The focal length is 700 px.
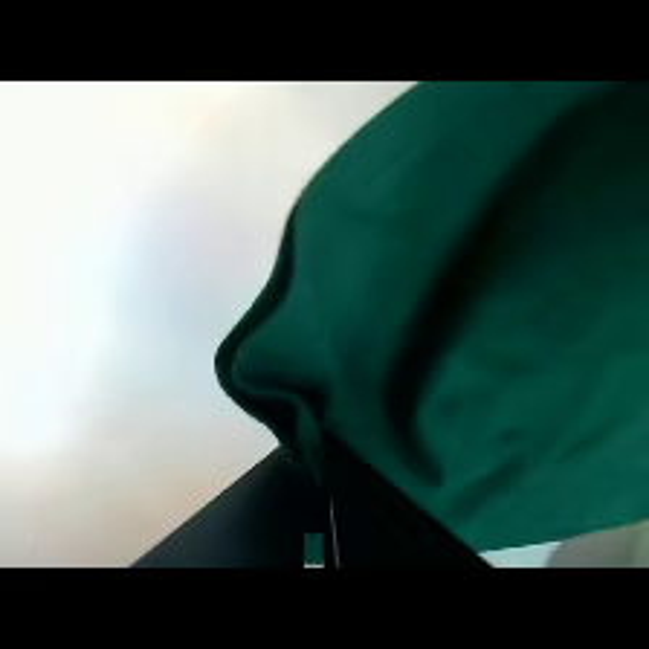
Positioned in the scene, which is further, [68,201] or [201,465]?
[201,465]

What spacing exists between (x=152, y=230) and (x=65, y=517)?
78 millimetres

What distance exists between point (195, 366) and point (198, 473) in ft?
0.118

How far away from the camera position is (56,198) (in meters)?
0.146

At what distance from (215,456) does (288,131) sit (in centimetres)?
9.4

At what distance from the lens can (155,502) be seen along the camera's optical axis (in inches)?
7.75

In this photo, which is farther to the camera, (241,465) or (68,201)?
(241,465)

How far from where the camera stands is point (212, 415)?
19.7cm

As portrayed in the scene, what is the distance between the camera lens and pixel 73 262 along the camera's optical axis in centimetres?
15.4

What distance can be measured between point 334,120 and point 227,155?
33mm

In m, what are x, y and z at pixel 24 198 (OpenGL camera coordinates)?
(-0.057, 0.028, -0.142)

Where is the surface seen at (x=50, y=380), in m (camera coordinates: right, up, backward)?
(-0.058, -0.010, -0.161)

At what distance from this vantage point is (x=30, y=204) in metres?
0.143

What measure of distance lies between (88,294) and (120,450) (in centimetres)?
4.6

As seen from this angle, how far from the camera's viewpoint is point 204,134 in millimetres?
161

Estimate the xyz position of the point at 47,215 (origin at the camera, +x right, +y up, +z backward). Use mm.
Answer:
(-53, 25, -146)

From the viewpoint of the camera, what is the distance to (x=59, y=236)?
5.87 inches

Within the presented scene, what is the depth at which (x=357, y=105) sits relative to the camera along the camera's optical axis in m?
0.184

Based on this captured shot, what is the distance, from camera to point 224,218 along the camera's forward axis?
0.570 ft
